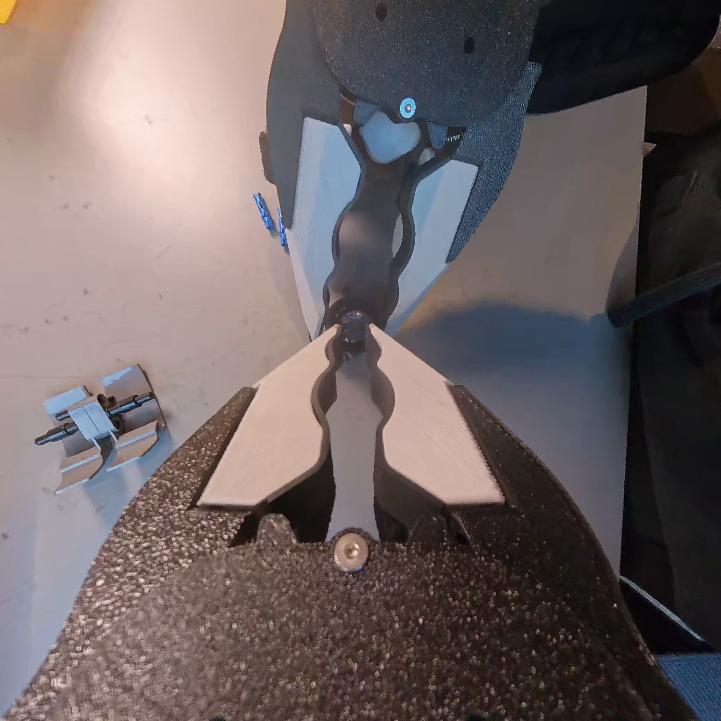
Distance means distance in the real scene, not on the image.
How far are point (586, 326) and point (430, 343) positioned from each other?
0.11 meters

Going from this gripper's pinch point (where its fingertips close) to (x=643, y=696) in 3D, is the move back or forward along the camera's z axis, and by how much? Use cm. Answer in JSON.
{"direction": "back", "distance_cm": 11.2}

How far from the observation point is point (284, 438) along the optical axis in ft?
0.26

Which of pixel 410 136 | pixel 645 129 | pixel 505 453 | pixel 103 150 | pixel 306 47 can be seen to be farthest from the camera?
pixel 645 129

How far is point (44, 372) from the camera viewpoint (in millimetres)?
178

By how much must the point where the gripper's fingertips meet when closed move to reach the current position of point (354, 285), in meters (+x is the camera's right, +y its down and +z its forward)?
(-0.004, -0.033, 0.042)

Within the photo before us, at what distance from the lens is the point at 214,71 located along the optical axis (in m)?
0.20

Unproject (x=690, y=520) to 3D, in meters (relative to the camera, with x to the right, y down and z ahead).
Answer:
(0.170, 0.083, 0.156)

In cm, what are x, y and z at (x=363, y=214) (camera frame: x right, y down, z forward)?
(0.2, -9.5, 19.8)

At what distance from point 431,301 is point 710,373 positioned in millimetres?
143

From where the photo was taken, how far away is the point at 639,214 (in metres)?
0.21

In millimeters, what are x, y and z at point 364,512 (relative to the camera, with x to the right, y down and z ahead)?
(3, 92, 184)

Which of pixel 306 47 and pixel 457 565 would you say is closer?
pixel 457 565

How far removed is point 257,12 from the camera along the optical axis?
8.05 inches

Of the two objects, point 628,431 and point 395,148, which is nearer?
point 395,148

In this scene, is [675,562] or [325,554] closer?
[325,554]

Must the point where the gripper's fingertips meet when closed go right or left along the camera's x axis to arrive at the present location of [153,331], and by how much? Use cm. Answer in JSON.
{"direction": "left", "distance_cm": 12.6}

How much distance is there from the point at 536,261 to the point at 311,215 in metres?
0.16

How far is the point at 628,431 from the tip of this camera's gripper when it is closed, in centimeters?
19.0

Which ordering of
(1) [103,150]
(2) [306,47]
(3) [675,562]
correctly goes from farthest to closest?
(1) [103,150] > (3) [675,562] > (2) [306,47]

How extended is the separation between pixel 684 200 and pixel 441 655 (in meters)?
0.27

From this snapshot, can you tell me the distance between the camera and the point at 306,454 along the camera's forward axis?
7.4 cm

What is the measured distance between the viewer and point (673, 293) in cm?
15.9

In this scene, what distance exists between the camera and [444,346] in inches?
7.67

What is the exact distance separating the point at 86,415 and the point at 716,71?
1.764 ft

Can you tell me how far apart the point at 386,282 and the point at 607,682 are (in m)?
0.18

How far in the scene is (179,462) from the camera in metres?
0.07
